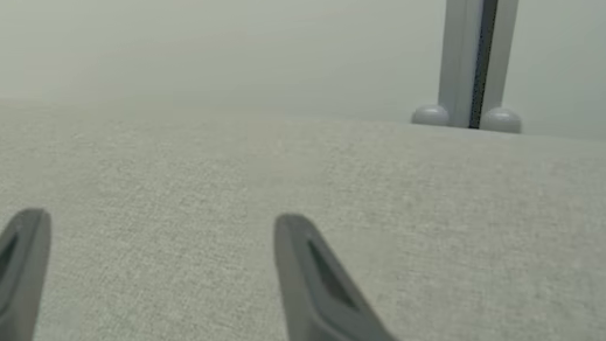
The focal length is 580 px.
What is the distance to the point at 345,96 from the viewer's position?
27.97 inches

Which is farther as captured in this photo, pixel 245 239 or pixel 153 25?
pixel 153 25

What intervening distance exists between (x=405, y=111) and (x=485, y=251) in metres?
0.436

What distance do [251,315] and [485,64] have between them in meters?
0.504

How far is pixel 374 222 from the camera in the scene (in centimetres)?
29.8

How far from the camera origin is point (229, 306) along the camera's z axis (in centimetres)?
24.6

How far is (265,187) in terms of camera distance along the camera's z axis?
0.329m

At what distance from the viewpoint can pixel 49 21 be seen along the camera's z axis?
779 mm

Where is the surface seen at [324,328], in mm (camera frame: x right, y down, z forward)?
(3, 23, 83)

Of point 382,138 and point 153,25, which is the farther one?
point 153,25

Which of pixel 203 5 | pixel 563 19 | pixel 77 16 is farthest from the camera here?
pixel 77 16

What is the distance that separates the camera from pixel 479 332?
0.772 feet

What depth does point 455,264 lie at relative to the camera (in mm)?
269

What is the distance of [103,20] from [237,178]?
51.8 centimetres

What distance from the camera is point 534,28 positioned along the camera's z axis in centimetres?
62.3

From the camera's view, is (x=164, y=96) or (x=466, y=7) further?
(x=164, y=96)

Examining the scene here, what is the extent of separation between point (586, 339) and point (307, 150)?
19.0 cm

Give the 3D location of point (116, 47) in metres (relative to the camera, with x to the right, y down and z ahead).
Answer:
(-0.261, -0.176, 0.771)

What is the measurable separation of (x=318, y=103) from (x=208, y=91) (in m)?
0.151

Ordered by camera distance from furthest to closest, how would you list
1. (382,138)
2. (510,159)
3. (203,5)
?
(203,5)
(382,138)
(510,159)

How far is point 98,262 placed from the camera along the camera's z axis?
273mm

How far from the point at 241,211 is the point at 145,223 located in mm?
53

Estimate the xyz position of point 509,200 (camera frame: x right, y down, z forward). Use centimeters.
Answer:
(10.1, 1.5, 31.7)
